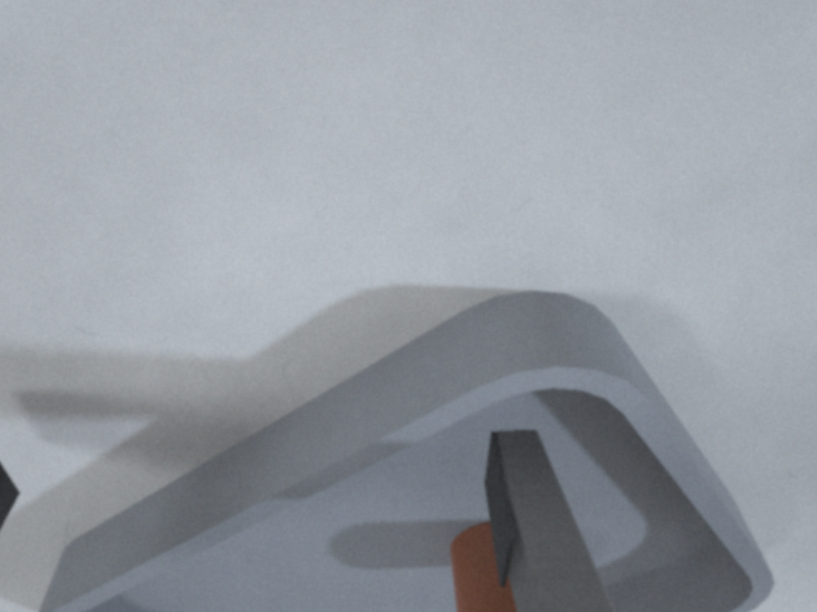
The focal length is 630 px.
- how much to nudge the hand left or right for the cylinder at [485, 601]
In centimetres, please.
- 6 centimetres right
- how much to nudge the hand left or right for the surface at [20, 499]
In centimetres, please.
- 7 centimetres left
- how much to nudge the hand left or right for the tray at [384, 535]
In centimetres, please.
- 3 centimetres right
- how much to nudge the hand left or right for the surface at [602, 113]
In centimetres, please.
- 7 centimetres right
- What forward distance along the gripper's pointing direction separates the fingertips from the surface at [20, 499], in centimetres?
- 2 centimetres
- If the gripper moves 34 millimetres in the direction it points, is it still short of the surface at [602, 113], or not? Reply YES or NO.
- NO
